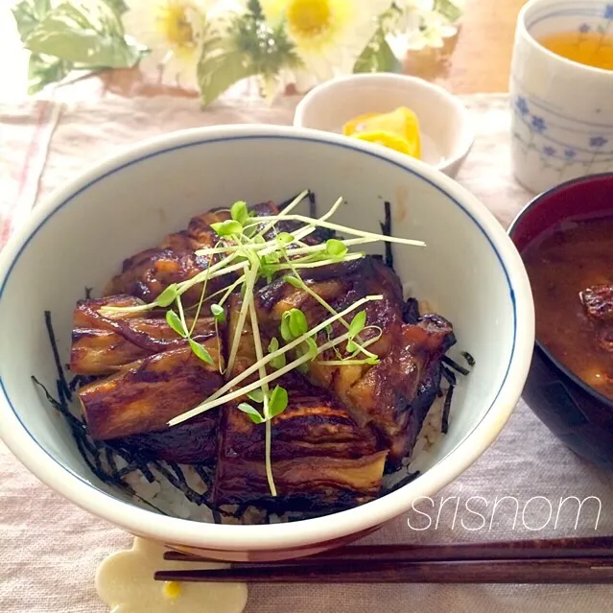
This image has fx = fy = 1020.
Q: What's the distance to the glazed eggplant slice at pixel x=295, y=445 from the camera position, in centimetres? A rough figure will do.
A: Approx. 32 centimeters
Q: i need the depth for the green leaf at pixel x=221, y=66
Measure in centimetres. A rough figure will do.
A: Approx. 50 centimeters
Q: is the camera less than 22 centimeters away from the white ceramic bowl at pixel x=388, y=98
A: No
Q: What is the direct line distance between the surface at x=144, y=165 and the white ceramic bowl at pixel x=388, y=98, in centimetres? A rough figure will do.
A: Approx. 17 centimeters
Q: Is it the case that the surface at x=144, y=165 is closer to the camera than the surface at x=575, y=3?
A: Yes
